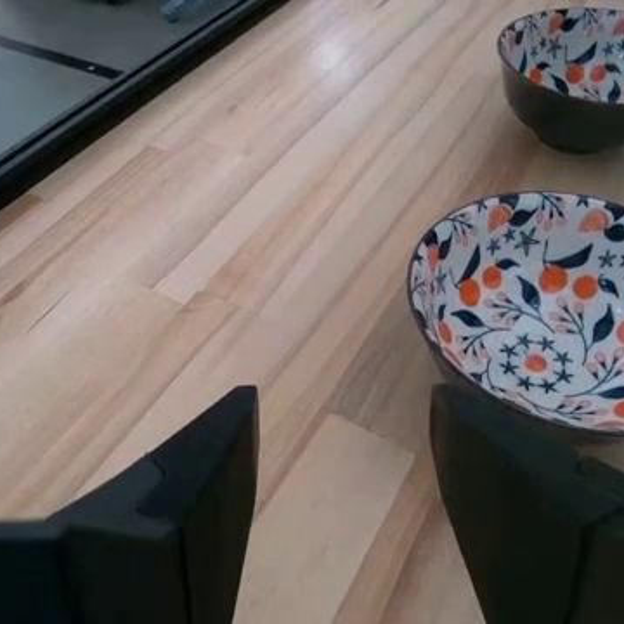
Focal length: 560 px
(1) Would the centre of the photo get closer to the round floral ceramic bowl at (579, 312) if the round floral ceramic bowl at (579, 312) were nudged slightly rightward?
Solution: no
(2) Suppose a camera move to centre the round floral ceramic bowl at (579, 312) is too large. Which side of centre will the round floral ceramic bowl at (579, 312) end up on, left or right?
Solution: left
